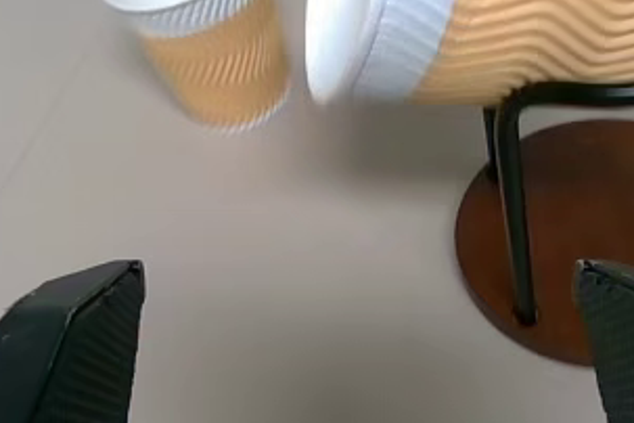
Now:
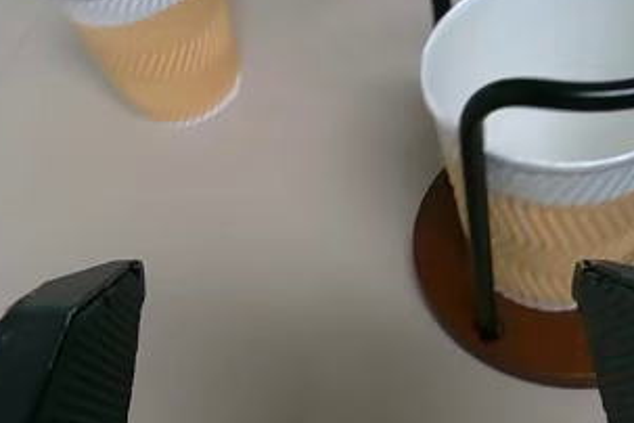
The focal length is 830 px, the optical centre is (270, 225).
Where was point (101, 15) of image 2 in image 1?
[163, 28]
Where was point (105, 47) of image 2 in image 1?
[167, 56]
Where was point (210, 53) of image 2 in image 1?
[263, 61]
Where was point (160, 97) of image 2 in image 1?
[216, 103]
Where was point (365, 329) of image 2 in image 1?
[409, 316]
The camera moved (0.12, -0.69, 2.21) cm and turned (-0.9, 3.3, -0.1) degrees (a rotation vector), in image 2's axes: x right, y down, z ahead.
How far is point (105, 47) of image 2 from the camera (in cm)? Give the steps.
In image 1: (167, 56)
Lens distortion: small
With the camera's turn undone = (167, 56) rotated by (0.9, -3.3, 0.1) degrees = (118, 41)
Shift in x = 118 − 105 = 13 px
Pixels from centre = 118 − 270 = -152 px
Depth = (focal length × move right − pixels from centre × move ahead) ÷ shift = (830 × 0.12 − (-152) × 2.21) ÷ 13 = (99.6 − (-335.92)) ÷ 13 = 435.52 ÷ 13 = 33.5 cm
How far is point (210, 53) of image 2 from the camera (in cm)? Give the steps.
In image 1: (263, 61)
Lens distortion: small
With the camera's turn undone = (263, 61) rotated by (0.9, -3.3, 0.1) degrees = (215, 47)
Shift in y = 47 − 53 = -6 px, too small to triangulate
Depth by eye ≈ 34.2 cm
